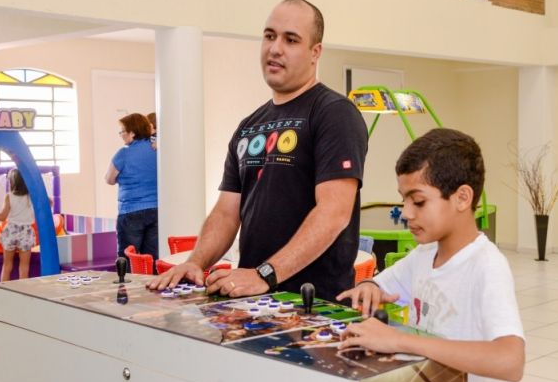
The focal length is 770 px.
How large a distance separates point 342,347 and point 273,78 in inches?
42.0

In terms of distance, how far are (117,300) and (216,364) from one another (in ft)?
1.93

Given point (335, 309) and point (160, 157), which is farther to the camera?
point (160, 157)

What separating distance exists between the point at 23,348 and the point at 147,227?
14.8 feet

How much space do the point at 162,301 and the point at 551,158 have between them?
9.07 meters

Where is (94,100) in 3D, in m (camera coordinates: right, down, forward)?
(-2.43, -1.20, 10.35)

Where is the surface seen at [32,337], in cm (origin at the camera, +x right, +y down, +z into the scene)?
(-68, 40, 217)

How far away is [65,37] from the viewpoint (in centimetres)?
699

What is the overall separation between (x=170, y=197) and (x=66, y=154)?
4.68 m

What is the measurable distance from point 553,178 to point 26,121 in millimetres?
6804

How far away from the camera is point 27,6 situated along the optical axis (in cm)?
506

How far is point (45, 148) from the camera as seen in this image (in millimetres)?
10059

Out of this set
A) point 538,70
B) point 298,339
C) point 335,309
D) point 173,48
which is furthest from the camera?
point 538,70

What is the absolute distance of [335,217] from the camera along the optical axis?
216cm

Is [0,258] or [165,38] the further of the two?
[0,258]

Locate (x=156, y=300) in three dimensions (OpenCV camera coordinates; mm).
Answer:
(-320, 286, 2044)

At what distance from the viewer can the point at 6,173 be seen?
8892 millimetres

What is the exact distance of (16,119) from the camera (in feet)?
21.4

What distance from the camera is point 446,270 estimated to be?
1.79 meters

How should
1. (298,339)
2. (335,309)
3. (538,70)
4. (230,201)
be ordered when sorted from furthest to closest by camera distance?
(538,70) > (230,201) > (335,309) > (298,339)

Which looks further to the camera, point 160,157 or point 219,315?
point 160,157

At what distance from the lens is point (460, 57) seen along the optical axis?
8619 millimetres

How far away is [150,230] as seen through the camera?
6732 millimetres
